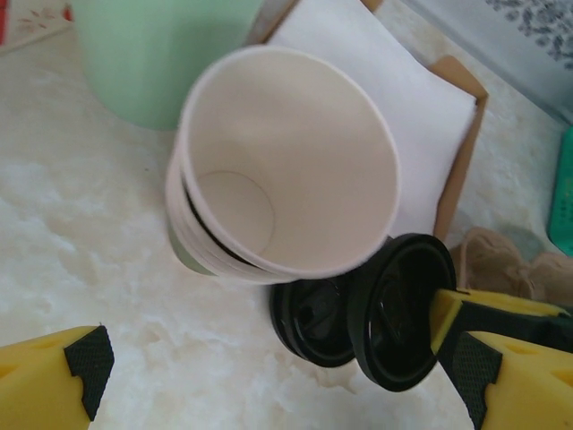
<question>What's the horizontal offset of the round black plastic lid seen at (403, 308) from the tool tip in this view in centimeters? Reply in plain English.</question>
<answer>It comes to 7.5 centimeters right.</answer>
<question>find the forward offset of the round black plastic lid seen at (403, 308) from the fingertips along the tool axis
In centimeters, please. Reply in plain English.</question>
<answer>10.4 centimeters from the fingertips.</answer>
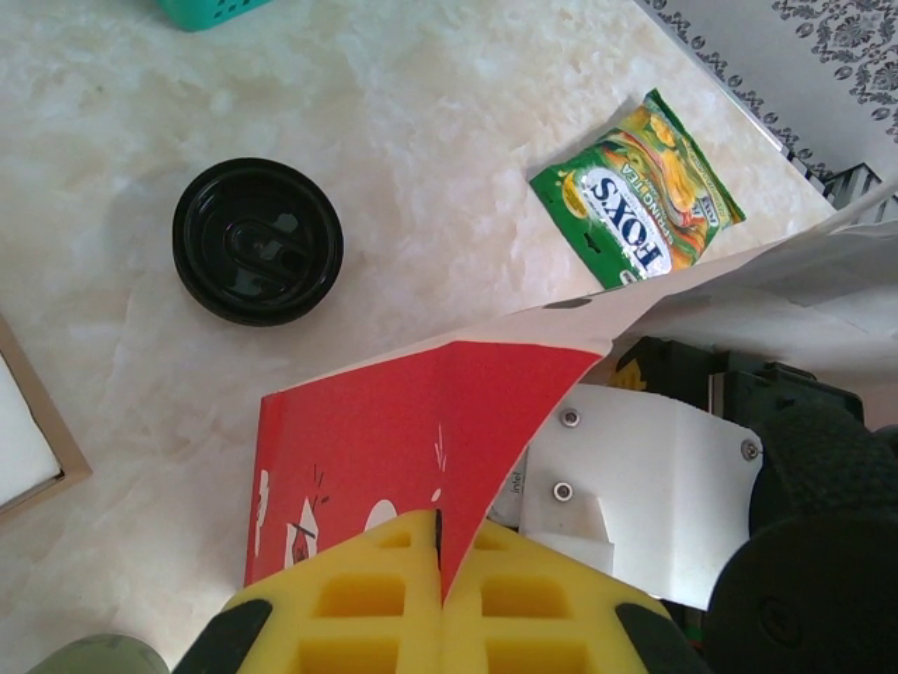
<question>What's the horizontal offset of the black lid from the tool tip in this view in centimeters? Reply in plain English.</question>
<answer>It comes to 10.6 centimeters left.</answer>
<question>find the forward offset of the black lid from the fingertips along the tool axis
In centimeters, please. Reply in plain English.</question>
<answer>23.6 centimeters from the fingertips.</answer>
